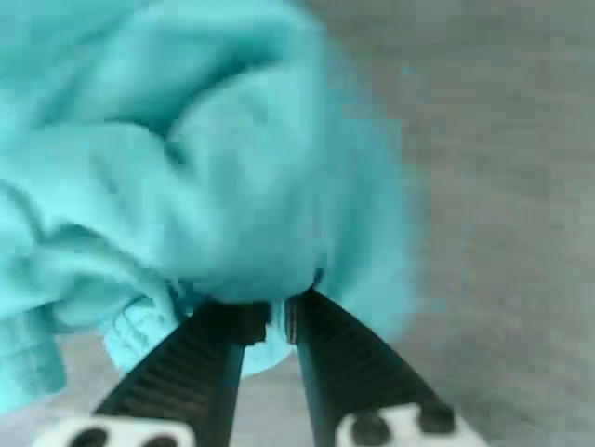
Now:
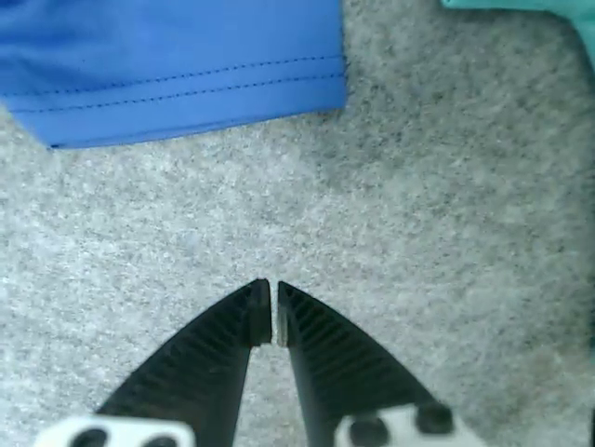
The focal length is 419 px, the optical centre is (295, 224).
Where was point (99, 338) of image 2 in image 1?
out of view
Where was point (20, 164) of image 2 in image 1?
out of view
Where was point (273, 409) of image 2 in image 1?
out of view
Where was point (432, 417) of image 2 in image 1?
on the gripper
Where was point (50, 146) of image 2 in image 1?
out of view
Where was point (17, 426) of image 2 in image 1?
out of view
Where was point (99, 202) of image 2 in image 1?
out of view
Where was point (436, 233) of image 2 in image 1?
hidden
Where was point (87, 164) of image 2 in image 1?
out of view
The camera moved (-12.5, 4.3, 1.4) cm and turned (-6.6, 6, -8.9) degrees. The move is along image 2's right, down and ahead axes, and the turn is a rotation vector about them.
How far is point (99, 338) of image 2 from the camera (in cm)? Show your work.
Match in image 1: out of view, so can't triangulate
Estimated depth ~ 19.7 cm
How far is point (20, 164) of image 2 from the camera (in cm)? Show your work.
Match in image 1: out of view, so can't triangulate
Estimated depth ~ 15.4 cm
